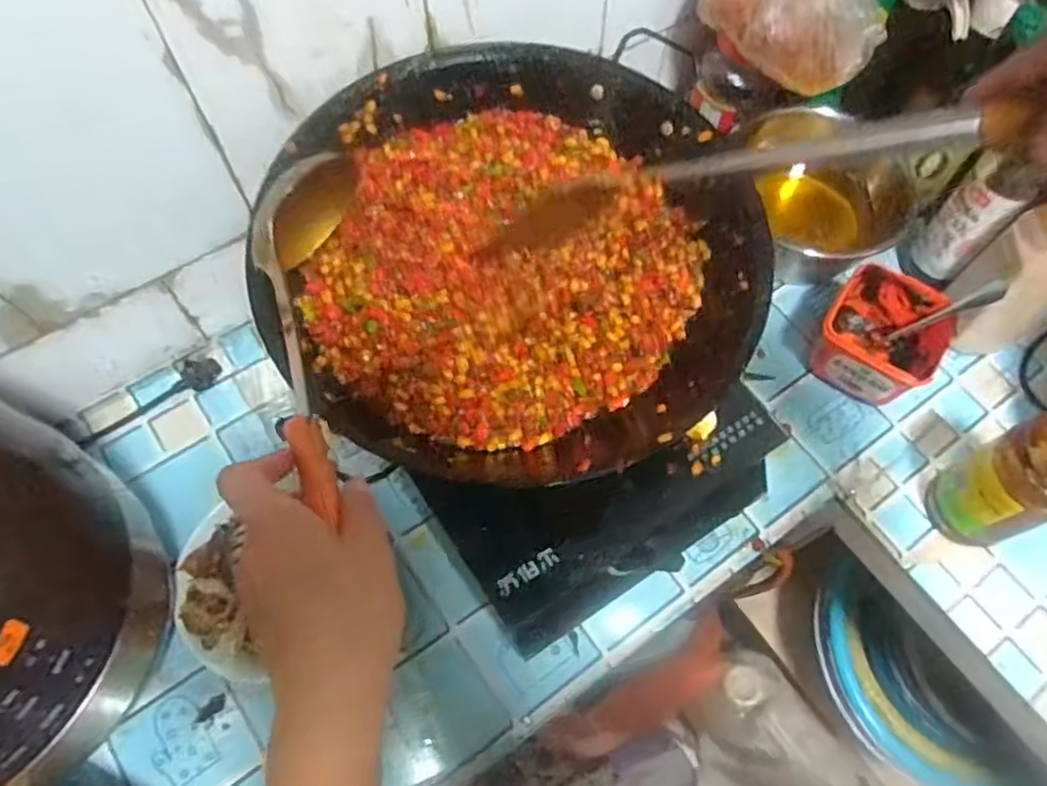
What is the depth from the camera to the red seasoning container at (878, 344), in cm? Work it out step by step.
Edge pixels: (915, 279), (855, 401)
Physical size across the view ≈ 14.0 cm
Size in pixels = √((915 − 855)² + (401 − 279)²) = 136 px
Focal length ≈ 710 px
Depth = focal length × physical size / size in pixels = 710 × 14.0 / 136 = 73.1 cm
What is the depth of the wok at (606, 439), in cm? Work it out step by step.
Edge pixels: (245, 258), (776, 261)
Physical size across the view ≈ 44.3 cm
Size in pixels = √((776 − 245)² + (261 − 258)²) = 531 px
Depth = focal length × physical size / size in pixels = 710 × 44.3 / 531 = 59.2 cm
